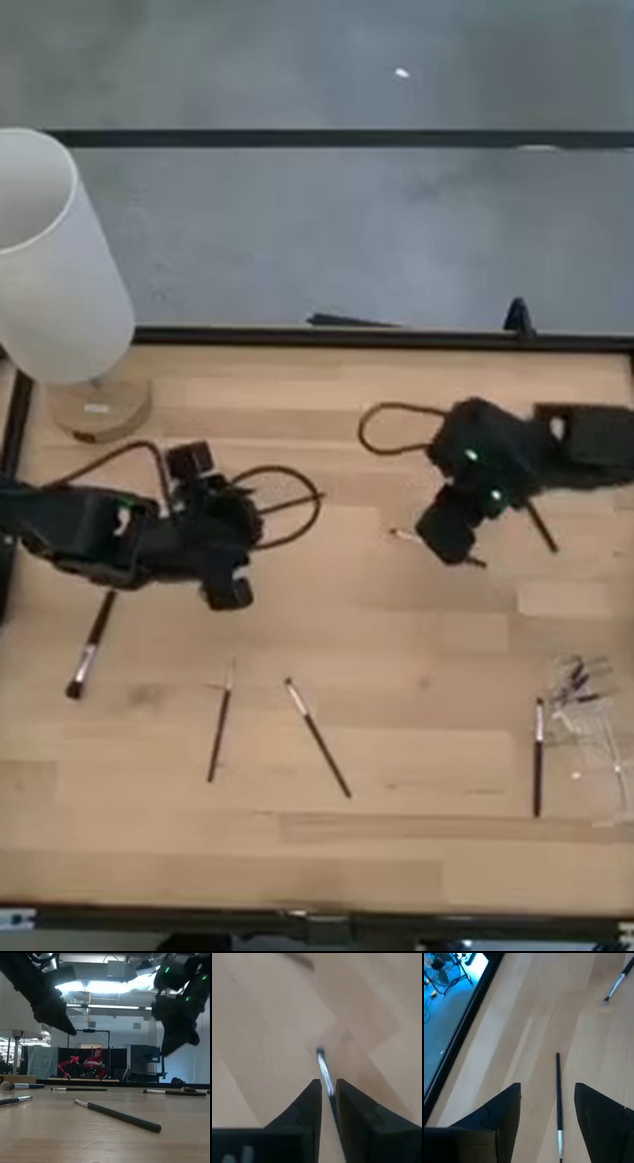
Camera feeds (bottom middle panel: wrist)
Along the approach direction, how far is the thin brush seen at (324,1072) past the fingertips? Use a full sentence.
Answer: Counting only the direction the gripper points, the thin brush seen at (324,1072) is ahead of the jaw tips by 9.0 cm.
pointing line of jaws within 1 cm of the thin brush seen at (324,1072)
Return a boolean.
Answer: False
